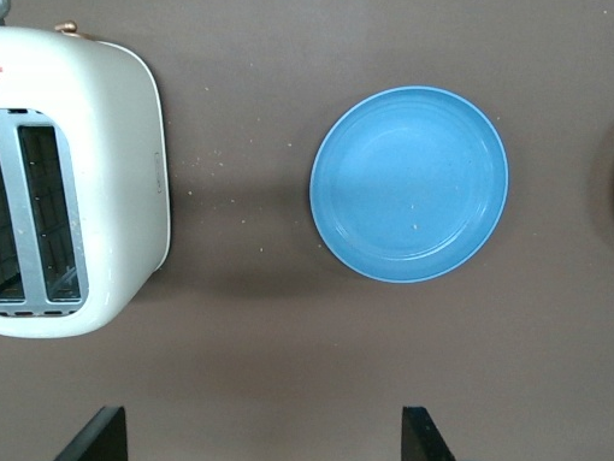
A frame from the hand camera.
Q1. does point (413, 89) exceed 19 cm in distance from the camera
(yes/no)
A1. Yes.

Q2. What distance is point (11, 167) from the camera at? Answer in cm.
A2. 31

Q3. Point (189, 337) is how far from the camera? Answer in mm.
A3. 528

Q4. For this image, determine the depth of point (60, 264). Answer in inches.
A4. 14

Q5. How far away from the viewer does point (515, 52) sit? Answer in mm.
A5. 460

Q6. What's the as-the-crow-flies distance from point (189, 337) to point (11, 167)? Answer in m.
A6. 0.28

